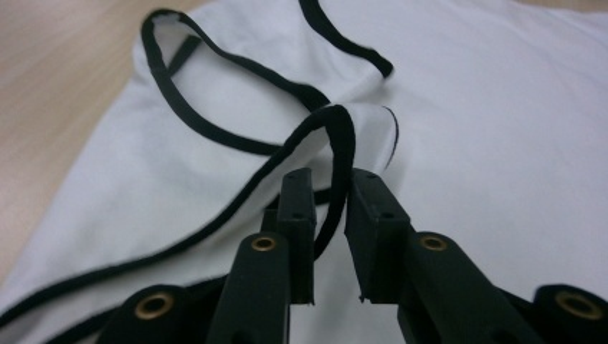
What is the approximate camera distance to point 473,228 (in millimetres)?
134

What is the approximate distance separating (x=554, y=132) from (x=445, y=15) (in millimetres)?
117

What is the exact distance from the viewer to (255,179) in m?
0.145

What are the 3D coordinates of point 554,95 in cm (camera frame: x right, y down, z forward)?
(14.3, -4.3, 17.5)

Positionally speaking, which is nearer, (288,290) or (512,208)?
(288,290)

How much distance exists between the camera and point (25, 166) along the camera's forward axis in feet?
0.550

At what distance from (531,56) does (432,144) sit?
102 mm

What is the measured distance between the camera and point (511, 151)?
155 mm

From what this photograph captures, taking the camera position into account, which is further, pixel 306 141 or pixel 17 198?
pixel 17 198

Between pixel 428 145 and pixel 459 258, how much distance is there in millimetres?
106

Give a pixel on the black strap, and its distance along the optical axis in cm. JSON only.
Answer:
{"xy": [337, 144], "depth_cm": 11.4}

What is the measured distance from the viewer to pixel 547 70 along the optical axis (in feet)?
0.610

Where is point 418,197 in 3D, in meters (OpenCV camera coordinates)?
(0.053, 0.012, 0.143)

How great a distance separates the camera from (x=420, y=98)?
0.179 metres

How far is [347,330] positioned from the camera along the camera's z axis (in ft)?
0.376

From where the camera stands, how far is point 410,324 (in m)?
0.068

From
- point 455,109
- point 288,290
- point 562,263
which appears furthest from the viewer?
point 455,109

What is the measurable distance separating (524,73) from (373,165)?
0.122 m
